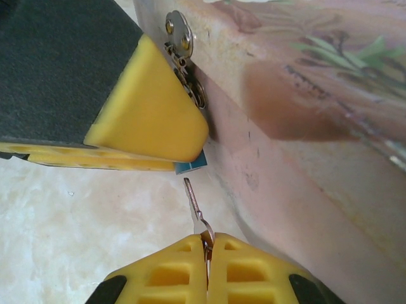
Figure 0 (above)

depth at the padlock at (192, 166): 10.0 cm
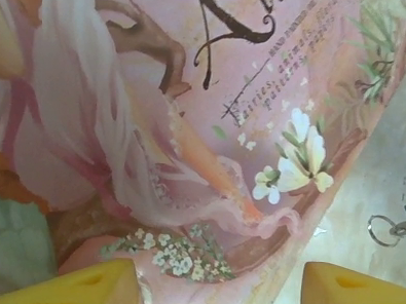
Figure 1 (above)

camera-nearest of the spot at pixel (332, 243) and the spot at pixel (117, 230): The spot at pixel (117, 230)
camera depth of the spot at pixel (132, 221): 10.5 cm
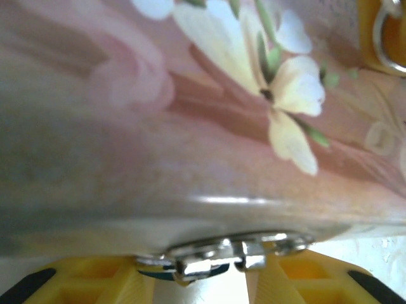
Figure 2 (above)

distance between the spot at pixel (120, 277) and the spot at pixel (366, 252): 18.1 cm
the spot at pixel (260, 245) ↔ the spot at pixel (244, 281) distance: 8.3 cm
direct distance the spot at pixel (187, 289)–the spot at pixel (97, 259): 4.9 cm
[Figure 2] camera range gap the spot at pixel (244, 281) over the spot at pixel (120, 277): 5.8 cm
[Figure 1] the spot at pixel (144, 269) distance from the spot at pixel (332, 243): 21.2 cm
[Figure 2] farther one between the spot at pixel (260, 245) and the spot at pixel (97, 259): The spot at pixel (97, 259)
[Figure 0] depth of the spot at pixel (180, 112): 8.4 cm
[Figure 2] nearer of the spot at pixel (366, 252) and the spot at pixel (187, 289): The spot at pixel (187, 289)
